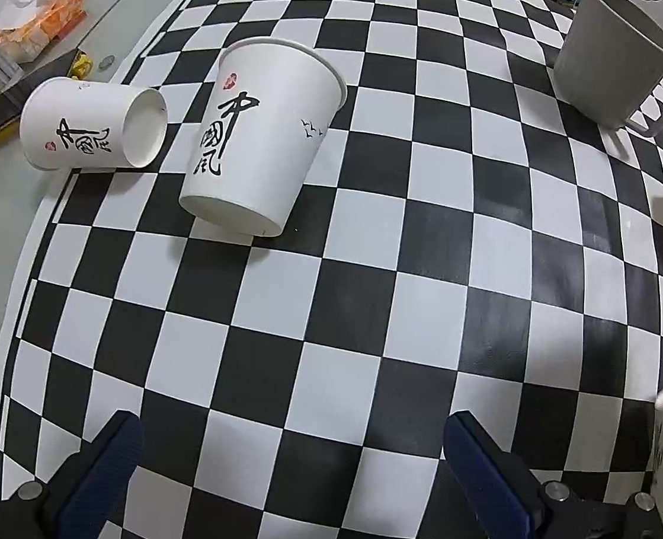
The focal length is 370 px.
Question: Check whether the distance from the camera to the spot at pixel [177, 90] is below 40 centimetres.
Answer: Yep.

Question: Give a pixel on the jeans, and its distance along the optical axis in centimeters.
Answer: Jeans not visible.

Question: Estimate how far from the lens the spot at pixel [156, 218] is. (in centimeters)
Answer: Around 20.1 centimetres.

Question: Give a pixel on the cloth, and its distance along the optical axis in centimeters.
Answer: [289, 320], 17.8 centimetres

